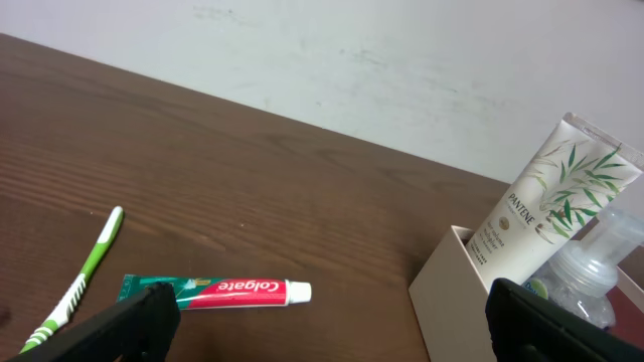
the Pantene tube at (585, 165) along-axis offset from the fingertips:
12 centimetres
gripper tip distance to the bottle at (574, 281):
24 centimetres
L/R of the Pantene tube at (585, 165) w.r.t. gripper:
right
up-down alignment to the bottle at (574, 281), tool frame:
10 centimetres down
